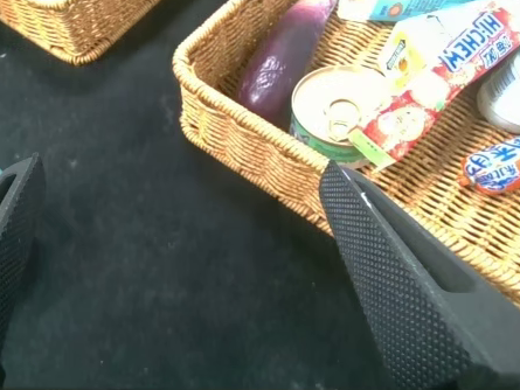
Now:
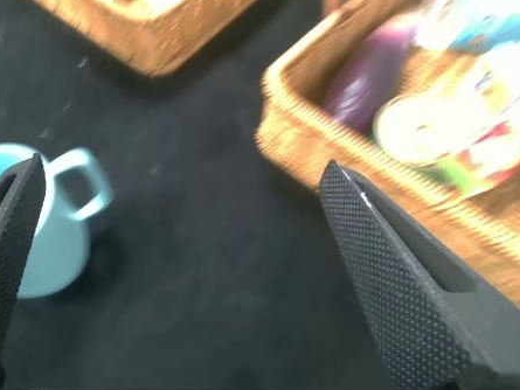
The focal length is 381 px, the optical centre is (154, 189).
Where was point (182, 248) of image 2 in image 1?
[104, 242]
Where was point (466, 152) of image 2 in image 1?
[375, 123]
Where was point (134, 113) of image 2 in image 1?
[57, 104]
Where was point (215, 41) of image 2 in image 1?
[140, 23]
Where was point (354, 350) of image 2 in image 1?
[277, 336]
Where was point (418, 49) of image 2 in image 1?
[342, 22]
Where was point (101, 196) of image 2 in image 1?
hidden
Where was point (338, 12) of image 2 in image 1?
out of view
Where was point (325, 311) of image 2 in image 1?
[249, 297]
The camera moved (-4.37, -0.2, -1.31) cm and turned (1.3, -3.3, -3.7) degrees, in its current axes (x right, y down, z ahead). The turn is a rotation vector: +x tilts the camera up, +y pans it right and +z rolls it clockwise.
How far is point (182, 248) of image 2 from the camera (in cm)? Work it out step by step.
Match in image 1: (104, 242)
Lens distortion: small
Corrected for the turn = (104, 242) rotated by (-1.3, 3.3, 3.7) degrees = (122, 248)
Shift in x = 122 - 182 = -60 px
Pixels from centre = 122 - 154 = -32 px
Depth = (focal length * move right - pixels from centre * move ahead) / shift = (381 * (-4.37) - (-32) * (-1.31)) / (-60) = (-1664.97 - 41.92) / (-60) = -1706.89 / (-60) = 28.4 cm
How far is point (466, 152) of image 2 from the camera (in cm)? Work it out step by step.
Match in image 1: (375, 123)
Lens distortion: too large to triangulate
Depth ≈ 21.8 cm
